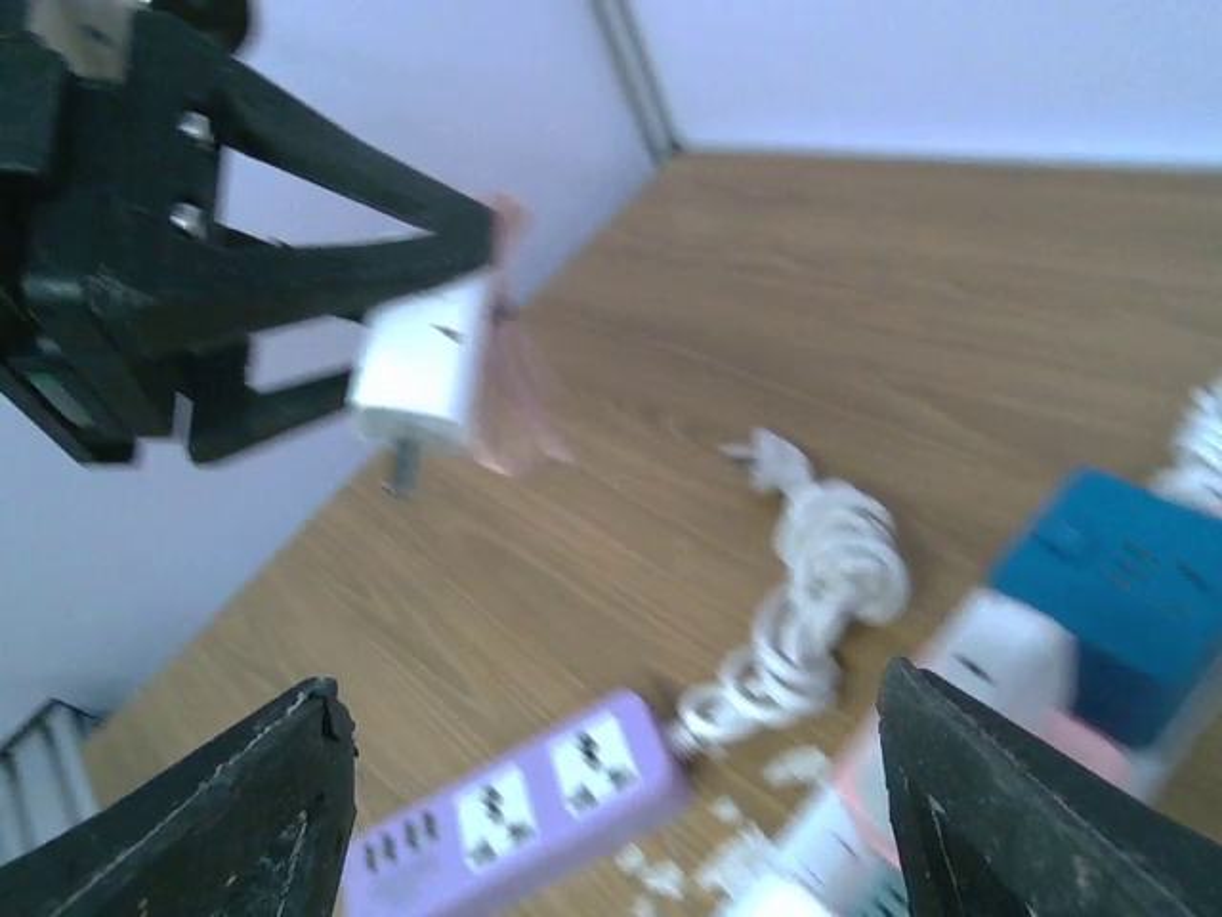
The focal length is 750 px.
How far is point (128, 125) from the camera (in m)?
0.136
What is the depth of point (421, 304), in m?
0.168
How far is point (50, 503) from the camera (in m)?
0.506
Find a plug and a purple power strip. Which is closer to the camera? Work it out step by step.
Plug: at (413, 392), depth ≈ 16.1 cm
Purple power strip: at (600, 778), depth ≈ 31.8 cm
Compare the depths: 16.1 < 31.8
Answer: plug
